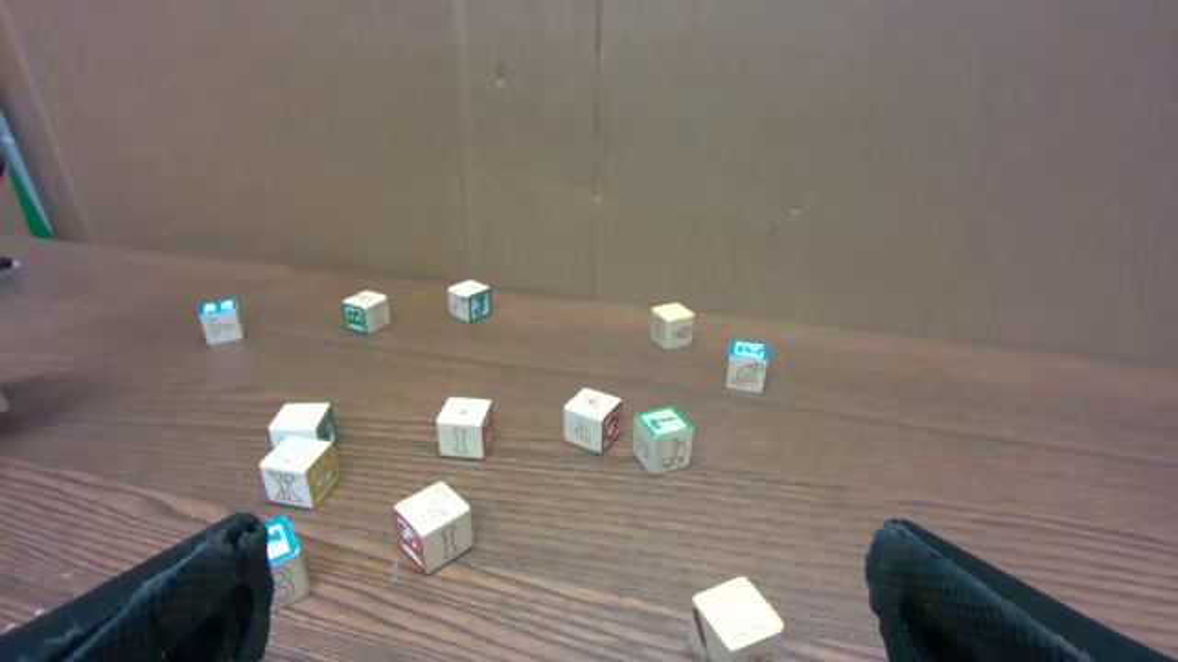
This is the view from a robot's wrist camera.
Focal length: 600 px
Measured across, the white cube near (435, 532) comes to 4.0 centimeters.
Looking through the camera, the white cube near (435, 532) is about 30.8 centimeters away.
